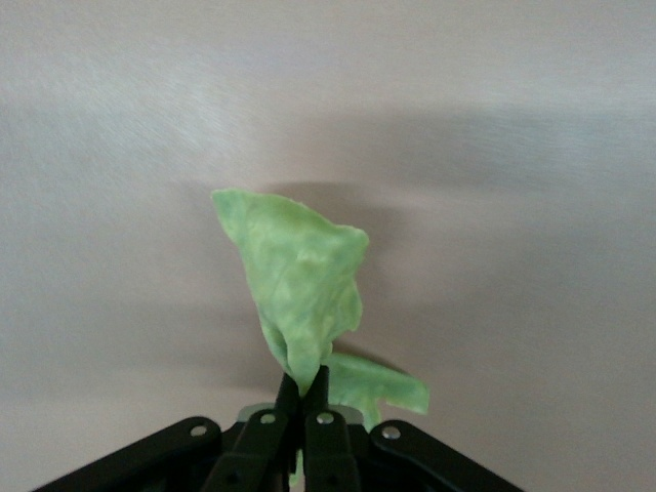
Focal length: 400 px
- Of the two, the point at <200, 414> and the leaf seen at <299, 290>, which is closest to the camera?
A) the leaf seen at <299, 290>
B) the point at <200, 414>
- A)
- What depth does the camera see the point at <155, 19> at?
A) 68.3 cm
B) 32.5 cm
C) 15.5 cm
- C)
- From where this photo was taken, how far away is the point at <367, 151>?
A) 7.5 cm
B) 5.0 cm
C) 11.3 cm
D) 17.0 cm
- D)
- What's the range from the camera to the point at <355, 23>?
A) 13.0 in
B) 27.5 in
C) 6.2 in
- C)
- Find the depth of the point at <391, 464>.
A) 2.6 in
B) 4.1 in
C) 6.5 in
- B)
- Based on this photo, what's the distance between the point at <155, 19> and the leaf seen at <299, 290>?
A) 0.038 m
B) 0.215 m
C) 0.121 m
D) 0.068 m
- C)
